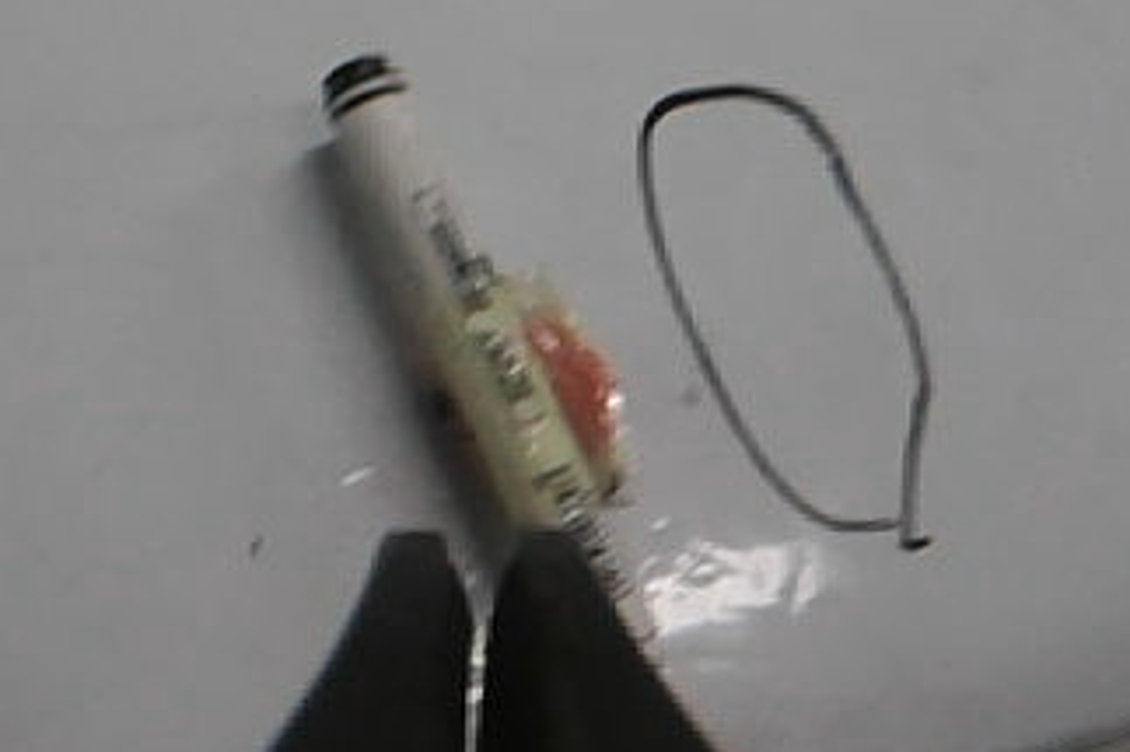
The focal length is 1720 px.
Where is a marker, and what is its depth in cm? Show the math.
Position in the image: (495, 341)
Endpoints: (330, 75), (603, 515)
Apparent span = sqrt((603 - 330)**2 + (515 - 75)**2) = 518 px
Actual span ~ 9.3 cm
Distance = focal length * actual span / apparent span = 1720 * 9.3 / 518 = 30.9 cm
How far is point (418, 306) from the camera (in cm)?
30.9
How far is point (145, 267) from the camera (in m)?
0.305
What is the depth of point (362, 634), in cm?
9.4
